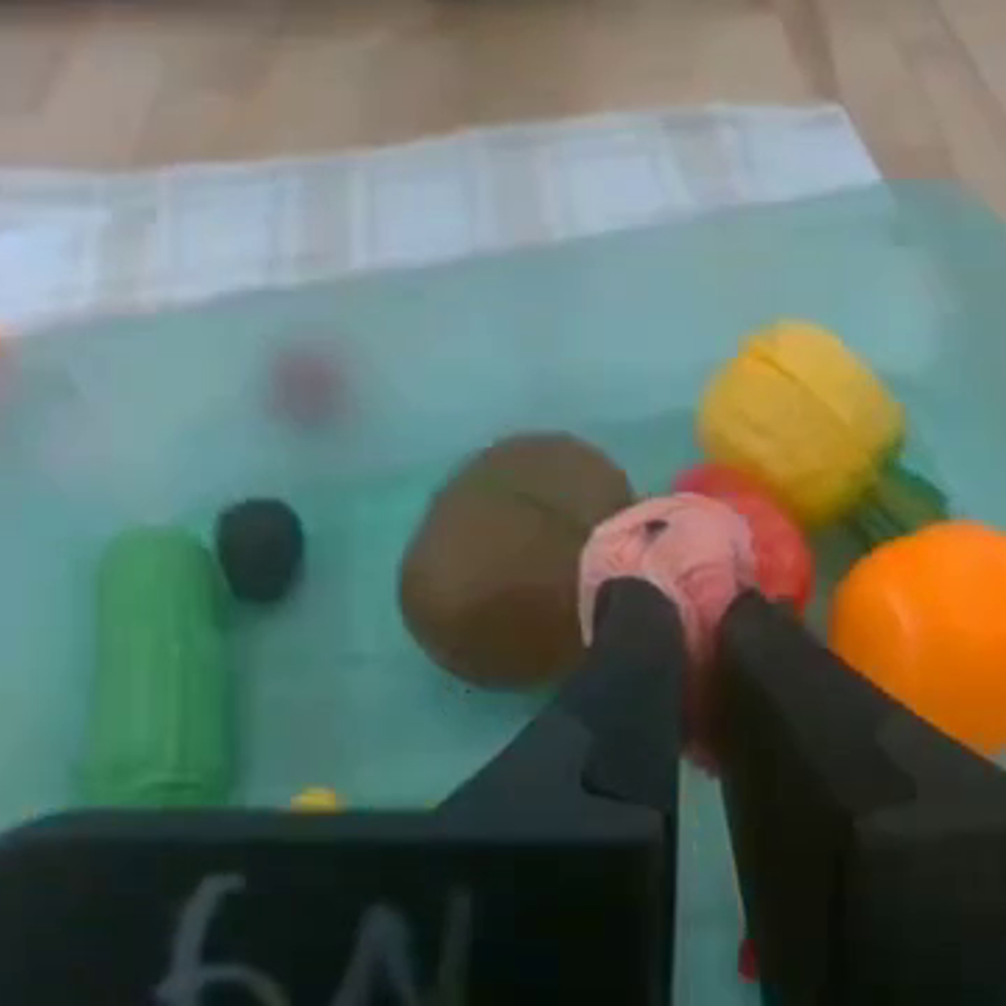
[request] Someone facing the camera is told to glance toward the yellow lemon. With 12 o'clock straight ahead, should they glance nearer 9 o'clock or 3 o'clock?
[reply] 9 o'clock
[request] If the robot shifts sideways to the camera's left, does it go toward or away from the yellow lemon?
[reply] Away from
